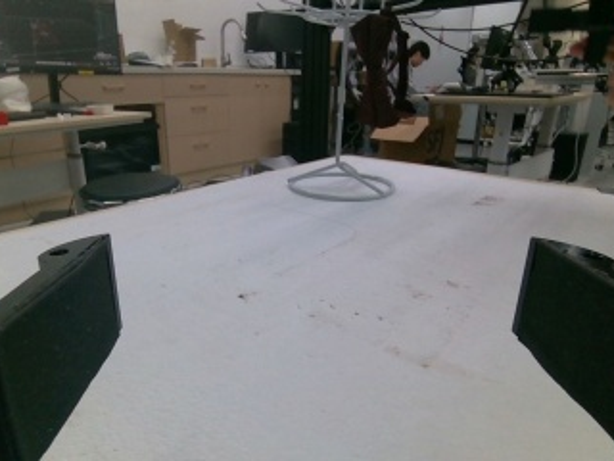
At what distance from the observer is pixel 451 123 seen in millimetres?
2494

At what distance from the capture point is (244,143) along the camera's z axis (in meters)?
3.354

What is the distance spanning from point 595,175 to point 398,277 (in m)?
3.746

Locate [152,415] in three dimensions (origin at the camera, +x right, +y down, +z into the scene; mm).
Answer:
(-66, 80, 174)

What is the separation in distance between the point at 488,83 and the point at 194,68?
1.880 m

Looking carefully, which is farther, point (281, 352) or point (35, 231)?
point (35, 231)

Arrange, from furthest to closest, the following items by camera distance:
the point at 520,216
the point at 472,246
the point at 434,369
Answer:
1. the point at 520,216
2. the point at 472,246
3. the point at 434,369

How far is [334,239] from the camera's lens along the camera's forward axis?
14.82 inches

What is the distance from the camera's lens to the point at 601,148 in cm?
335.5

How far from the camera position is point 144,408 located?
17.7 cm

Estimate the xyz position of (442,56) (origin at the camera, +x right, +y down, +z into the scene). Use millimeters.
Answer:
(1127, -1458, 3581)

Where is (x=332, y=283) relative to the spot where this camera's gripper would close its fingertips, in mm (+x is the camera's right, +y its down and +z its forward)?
(17, 30, 182)

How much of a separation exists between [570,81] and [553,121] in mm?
1021

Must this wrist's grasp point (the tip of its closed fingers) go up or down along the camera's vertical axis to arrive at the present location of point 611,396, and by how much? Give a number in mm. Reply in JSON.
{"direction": "down", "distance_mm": 20}

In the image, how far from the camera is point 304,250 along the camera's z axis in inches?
13.75

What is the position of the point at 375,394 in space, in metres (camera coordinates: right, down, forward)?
(0.031, 0.075, 0.193)

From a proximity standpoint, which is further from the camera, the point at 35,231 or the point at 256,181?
the point at 256,181

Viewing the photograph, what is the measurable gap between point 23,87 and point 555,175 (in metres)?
3.261

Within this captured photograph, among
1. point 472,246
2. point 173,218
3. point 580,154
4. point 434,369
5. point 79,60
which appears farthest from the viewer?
point 580,154

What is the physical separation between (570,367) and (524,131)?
9.881 ft

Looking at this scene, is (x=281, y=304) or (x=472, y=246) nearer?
(x=281, y=304)

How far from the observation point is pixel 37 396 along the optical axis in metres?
0.060

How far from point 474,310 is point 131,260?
250 mm

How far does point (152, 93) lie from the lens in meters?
2.675

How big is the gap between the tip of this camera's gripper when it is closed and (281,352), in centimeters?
12.0

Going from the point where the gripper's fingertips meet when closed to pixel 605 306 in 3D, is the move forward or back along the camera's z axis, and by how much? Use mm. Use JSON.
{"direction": "back", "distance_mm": 41}

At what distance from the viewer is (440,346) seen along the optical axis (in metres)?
0.230
